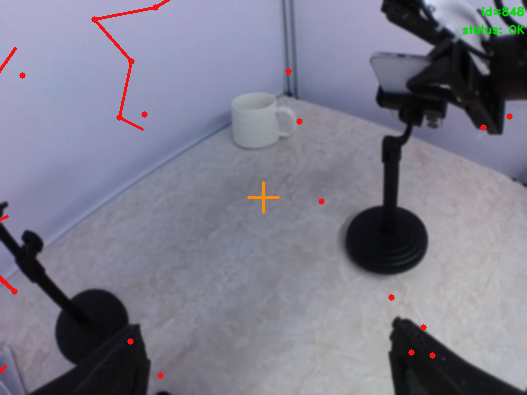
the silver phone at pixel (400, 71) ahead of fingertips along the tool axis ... 21.1cm
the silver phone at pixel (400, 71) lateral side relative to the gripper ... right
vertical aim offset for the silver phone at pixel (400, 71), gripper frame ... up 9.1cm
